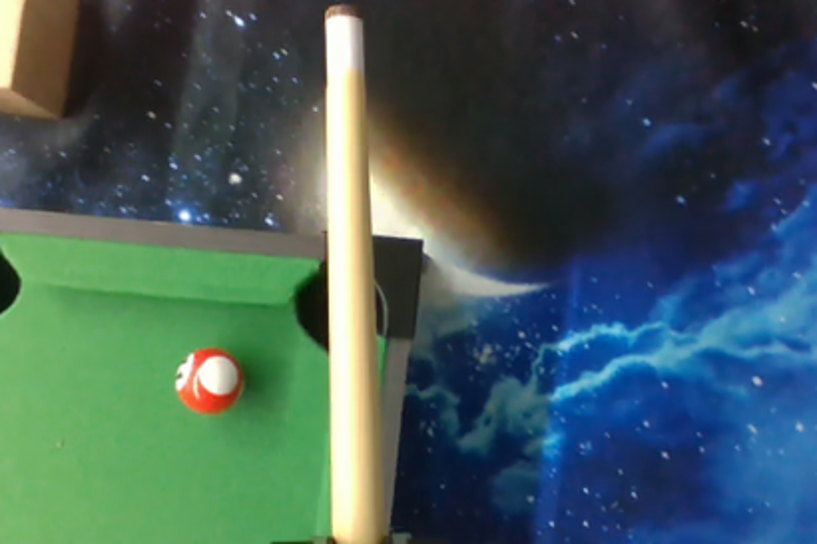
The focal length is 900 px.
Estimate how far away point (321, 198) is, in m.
0.412
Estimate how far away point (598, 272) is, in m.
0.412
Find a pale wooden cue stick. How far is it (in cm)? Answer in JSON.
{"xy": [357, 481], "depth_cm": 16.8}
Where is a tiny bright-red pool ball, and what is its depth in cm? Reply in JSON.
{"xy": [212, 381], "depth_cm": 33.4}
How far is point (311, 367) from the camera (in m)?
0.356
